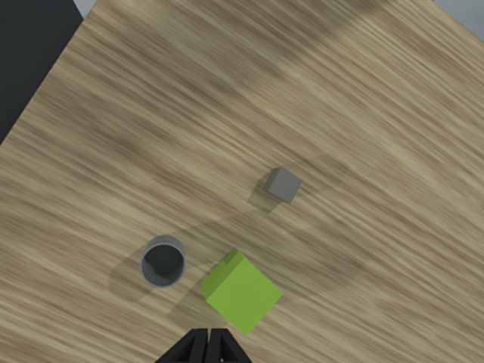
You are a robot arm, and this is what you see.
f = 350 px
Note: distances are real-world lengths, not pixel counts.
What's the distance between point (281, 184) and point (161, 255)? about 11.4 cm
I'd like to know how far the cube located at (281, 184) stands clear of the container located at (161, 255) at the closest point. about 8.2 cm
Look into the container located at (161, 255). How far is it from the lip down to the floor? about 3.1 cm
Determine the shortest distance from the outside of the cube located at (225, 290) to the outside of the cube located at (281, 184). about 5.5 cm
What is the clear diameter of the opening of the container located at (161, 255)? about 3.1 cm
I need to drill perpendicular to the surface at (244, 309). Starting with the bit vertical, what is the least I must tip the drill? about 0°
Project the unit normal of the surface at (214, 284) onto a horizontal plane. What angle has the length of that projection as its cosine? about 1°
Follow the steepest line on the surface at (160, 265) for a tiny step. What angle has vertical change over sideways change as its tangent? about 0°
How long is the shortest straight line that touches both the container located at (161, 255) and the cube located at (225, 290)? about 2.3 cm
